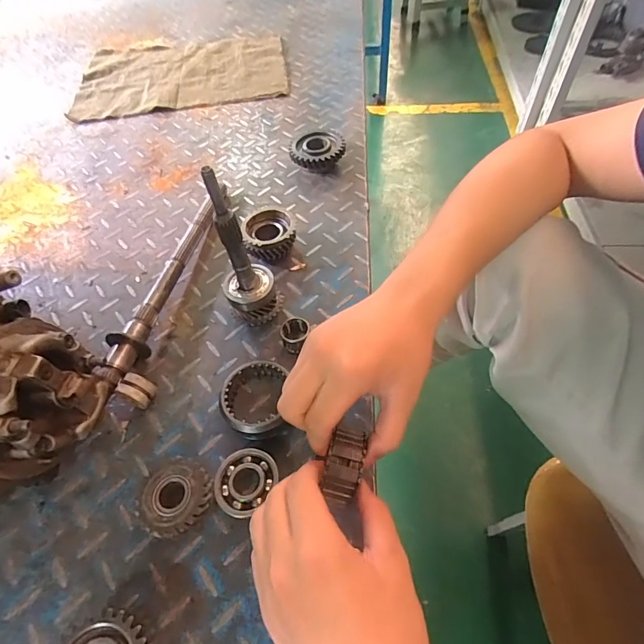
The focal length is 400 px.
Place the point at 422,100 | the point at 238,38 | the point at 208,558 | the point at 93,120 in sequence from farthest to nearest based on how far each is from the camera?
1. the point at 422,100
2. the point at 238,38
3. the point at 93,120
4. the point at 208,558

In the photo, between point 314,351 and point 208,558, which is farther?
point 208,558

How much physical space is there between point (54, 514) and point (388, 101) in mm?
2036

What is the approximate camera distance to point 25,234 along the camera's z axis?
1.797ft

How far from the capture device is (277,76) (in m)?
0.735

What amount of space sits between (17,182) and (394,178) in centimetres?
130.6

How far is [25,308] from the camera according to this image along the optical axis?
1.133 feet

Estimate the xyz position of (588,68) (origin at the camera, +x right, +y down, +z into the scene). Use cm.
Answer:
(107.2, -102.0, 160.8)

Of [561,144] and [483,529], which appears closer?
[561,144]

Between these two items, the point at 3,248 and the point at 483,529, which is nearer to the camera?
the point at 3,248

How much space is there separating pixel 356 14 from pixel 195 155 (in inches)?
20.44

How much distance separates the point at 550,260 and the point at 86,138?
71.7 centimetres

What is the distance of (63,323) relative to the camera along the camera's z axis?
1.495ft

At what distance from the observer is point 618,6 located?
5.714 feet

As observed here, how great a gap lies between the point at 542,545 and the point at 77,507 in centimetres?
53.0

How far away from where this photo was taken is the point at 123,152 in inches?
25.33

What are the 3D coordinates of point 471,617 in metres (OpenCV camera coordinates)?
(0.313, 0.618, 0.835)

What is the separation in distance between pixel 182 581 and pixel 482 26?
2677mm

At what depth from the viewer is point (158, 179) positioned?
1.961 feet

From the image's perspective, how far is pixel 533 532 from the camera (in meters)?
0.522

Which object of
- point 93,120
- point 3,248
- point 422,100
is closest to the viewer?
point 3,248

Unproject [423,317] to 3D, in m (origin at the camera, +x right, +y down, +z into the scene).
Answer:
(0.071, -0.003, 0.279)

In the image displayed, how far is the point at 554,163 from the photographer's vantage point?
36.1 centimetres
